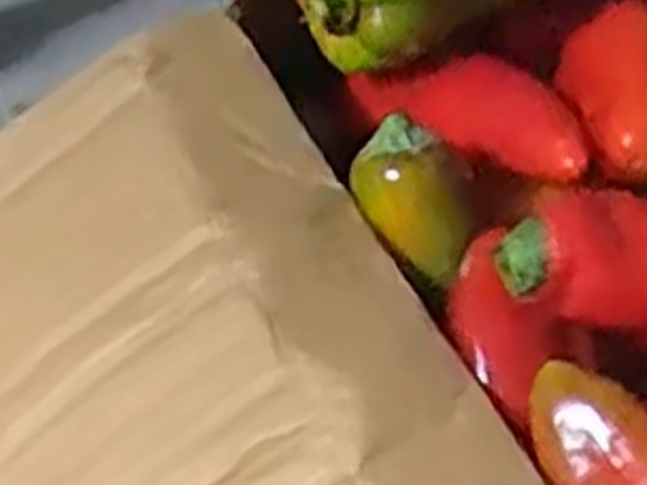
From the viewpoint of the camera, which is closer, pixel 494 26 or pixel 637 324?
pixel 637 324

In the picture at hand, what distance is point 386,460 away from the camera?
0.289 meters

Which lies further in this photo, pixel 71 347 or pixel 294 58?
pixel 294 58

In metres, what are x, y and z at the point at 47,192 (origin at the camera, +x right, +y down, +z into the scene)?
(-0.074, -0.014, 0.355)

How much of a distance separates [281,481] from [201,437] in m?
0.024

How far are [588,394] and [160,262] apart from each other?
0.108 m

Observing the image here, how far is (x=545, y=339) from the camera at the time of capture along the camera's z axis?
0.993 feet

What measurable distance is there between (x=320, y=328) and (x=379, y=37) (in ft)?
0.329

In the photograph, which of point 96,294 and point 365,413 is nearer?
point 365,413

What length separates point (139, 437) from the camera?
31.3cm

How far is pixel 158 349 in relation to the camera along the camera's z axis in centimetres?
32.0

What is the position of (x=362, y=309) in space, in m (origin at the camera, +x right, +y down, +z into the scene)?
(0.009, 0.016, 0.314)

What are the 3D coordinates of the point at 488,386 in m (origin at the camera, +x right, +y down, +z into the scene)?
(0.038, 0.033, 0.309)

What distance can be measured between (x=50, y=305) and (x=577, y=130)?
14.5 cm

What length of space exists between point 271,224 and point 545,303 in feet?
0.231

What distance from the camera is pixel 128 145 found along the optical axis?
349mm

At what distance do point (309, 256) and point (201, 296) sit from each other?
28mm

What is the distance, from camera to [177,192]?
0.336 metres

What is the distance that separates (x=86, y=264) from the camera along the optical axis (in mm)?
341

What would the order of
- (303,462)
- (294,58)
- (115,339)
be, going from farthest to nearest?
(294,58) → (115,339) → (303,462)

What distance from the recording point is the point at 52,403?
33.0 cm

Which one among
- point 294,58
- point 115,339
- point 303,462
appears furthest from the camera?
point 294,58

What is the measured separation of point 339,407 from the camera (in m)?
0.297
